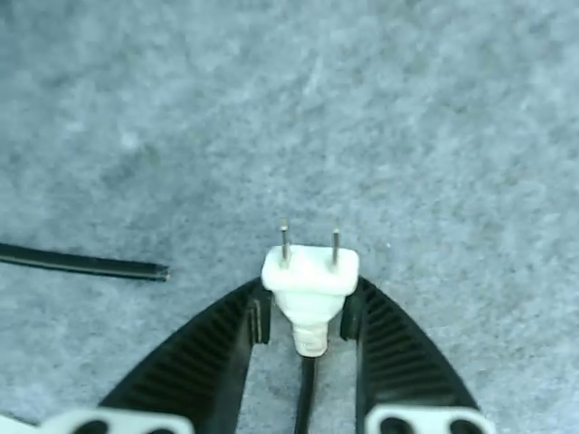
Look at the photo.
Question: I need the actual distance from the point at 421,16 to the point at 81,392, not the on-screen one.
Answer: About 15.3 cm

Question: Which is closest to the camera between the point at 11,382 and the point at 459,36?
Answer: The point at 459,36

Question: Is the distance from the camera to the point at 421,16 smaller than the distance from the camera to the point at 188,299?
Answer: Yes

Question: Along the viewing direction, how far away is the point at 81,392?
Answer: About 14.0 cm

